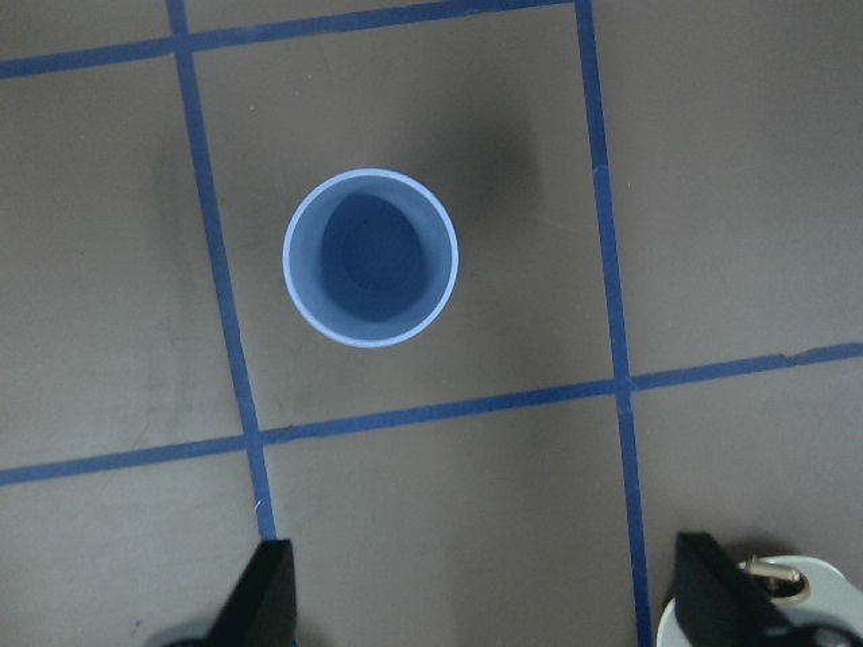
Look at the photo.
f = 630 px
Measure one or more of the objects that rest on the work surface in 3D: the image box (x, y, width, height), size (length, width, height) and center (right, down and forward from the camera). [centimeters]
1. blue plastic cup: [283, 168, 175, 180], [7.8, 7.7, 9.9], [-2.9, -3.6, 33.2] cm

